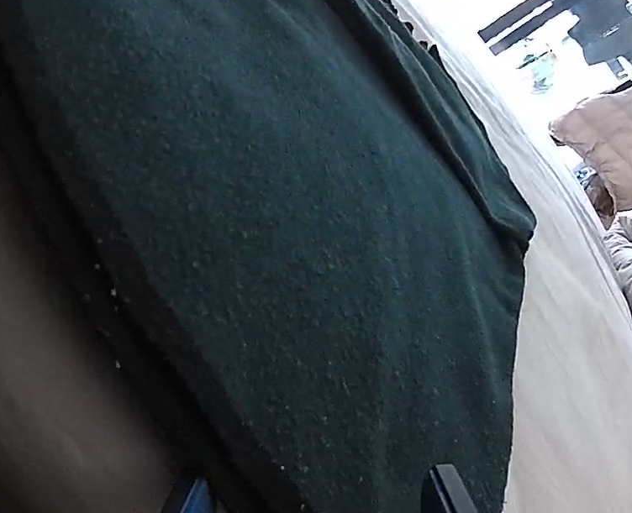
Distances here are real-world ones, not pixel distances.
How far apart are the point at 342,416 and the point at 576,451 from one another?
0.251 m

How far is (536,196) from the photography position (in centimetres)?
66.4

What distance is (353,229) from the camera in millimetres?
213

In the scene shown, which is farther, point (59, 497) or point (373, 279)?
point (373, 279)

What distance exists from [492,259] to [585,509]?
0.186 metres

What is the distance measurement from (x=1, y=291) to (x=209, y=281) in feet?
0.187

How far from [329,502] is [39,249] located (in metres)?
0.102

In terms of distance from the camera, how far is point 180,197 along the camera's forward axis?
14.3cm

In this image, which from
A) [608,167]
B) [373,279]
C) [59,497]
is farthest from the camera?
[608,167]

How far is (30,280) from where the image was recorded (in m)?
0.103

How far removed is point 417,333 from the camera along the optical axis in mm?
213

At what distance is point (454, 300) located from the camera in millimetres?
257

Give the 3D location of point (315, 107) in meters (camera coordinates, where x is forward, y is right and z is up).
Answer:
(0.245, 0.000, 0.074)

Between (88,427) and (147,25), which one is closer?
(88,427)

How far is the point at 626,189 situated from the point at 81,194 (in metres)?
2.371

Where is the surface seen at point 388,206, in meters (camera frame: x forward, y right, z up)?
(0.252, 0.036, 0.025)

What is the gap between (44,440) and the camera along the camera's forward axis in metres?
0.098

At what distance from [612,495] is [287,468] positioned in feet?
1.197

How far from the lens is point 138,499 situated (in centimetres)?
10.5

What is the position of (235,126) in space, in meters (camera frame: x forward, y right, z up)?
(0.183, -0.029, 0.048)

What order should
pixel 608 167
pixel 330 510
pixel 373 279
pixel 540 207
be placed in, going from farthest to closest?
pixel 608 167 > pixel 540 207 > pixel 373 279 > pixel 330 510

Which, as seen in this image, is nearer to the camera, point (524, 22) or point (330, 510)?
point (330, 510)

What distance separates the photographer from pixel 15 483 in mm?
95
